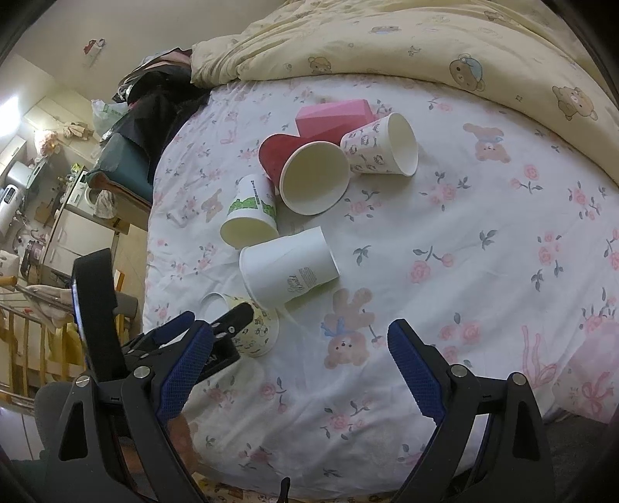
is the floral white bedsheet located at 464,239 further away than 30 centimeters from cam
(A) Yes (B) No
(B) No

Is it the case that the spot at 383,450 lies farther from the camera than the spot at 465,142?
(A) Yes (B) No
(B) No

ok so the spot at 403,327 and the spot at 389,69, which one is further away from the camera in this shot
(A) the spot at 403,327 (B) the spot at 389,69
(B) the spot at 389,69

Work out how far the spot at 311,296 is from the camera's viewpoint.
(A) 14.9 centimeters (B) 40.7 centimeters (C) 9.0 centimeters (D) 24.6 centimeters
(D) 24.6 centimeters

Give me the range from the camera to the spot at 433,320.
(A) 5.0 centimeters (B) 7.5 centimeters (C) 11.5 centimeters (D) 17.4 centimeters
(D) 17.4 centimeters

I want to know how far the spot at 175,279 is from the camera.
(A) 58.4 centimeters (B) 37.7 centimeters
(B) 37.7 centimeters

